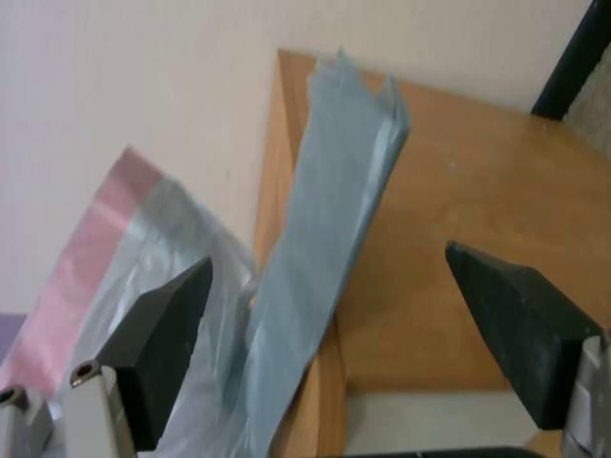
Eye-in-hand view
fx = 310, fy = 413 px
Pixel 172,26 sits 13.7 inches from the camera.
Looking through the camera, pixel 255,29 is about 14.5 inches away.
Seen from the camera, pixel 24,171 lies at a depth of 15.5 inches.
From the camera's viewpoint, the closer of pixel 295,268 and pixel 382,54 is pixel 295,268.
The estimated distance from pixel 172,26 to pixel 321,137 is 11.4 inches.
The distance between the lens and pixel 321,137 is 6.1 inches.
